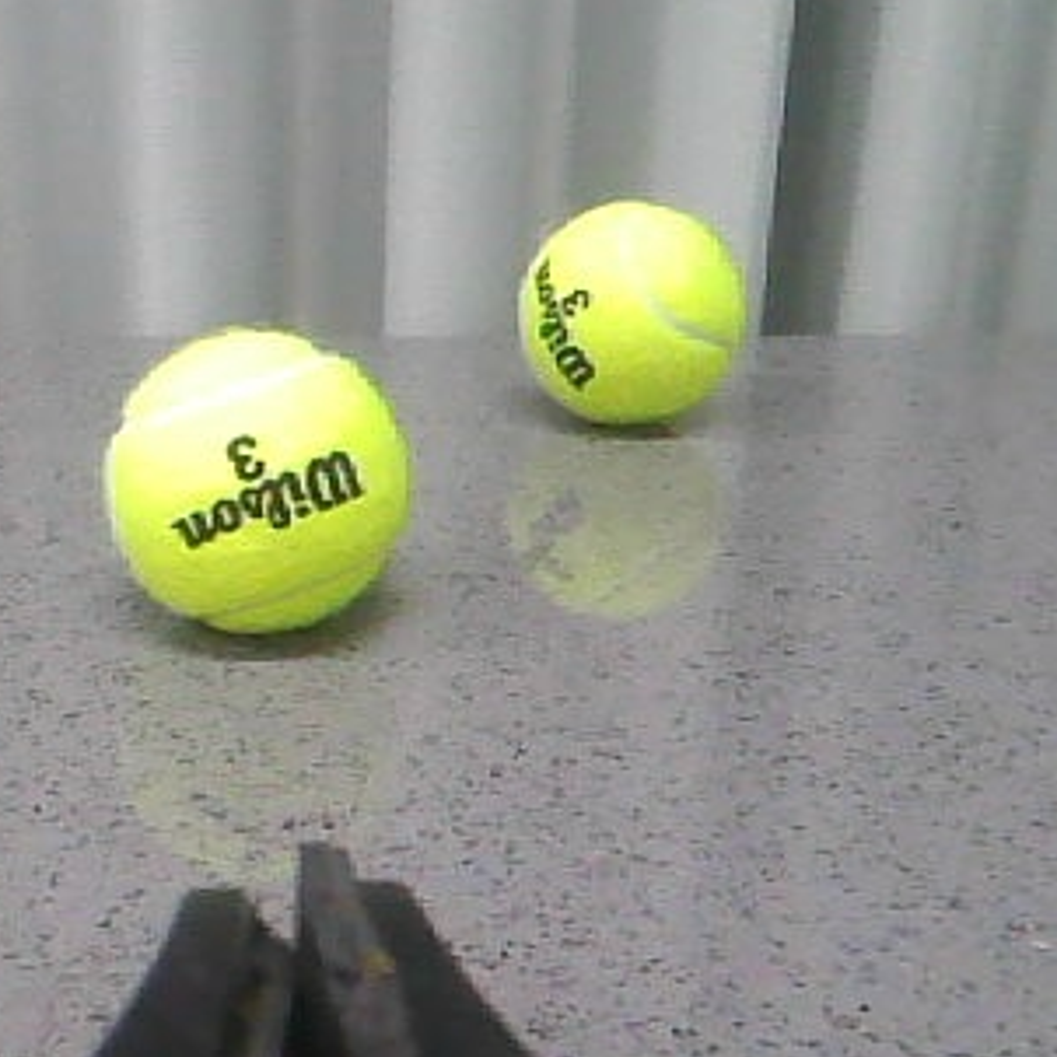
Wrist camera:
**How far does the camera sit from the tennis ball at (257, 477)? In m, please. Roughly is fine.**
The camera sees the tennis ball at (257, 477) at a depth of 0.35m.

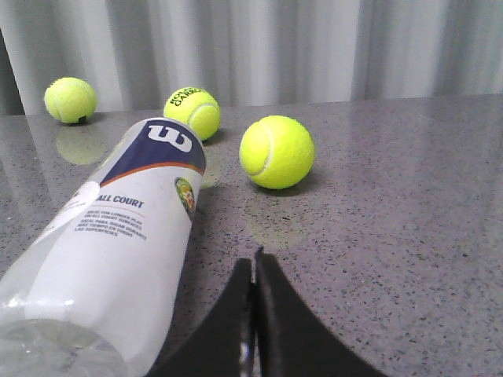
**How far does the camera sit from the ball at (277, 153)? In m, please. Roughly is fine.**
The camera sees the ball at (277, 153) at a depth of 0.31m.

